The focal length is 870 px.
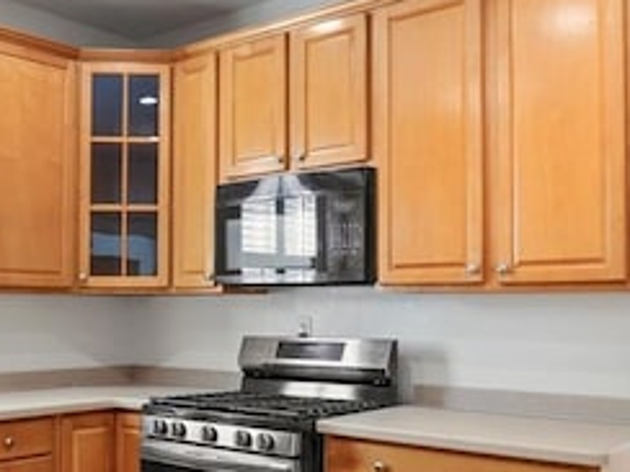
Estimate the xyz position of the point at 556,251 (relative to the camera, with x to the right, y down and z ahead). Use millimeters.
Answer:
(774, 59, 2871)

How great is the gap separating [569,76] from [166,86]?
189 cm

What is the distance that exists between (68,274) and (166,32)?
1.50 metres

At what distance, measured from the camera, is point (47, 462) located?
334cm

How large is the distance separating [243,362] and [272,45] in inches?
54.5

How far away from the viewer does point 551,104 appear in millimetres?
2927

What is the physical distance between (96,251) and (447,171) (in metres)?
1.70

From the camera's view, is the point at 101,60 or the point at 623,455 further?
the point at 101,60

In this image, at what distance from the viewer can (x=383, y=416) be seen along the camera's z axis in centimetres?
306

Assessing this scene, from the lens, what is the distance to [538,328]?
3244mm

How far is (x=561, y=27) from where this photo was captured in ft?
9.61

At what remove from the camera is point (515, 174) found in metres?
2.98

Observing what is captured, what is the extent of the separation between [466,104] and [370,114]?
40 centimetres

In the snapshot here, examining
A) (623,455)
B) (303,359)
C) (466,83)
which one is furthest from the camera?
(303,359)

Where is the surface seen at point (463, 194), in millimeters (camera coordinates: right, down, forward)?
(511, -135, 3092)

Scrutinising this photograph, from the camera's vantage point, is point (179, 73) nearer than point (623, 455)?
No

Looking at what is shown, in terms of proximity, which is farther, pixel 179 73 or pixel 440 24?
pixel 179 73

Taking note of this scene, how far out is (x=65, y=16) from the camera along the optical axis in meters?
4.35

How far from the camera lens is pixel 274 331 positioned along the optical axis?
13.2 ft

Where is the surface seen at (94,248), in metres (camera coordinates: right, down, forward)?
(-1.02, 0.06, 3.94)

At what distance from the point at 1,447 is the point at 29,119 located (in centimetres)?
144

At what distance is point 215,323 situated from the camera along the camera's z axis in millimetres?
4258

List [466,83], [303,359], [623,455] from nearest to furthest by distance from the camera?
[623,455], [466,83], [303,359]
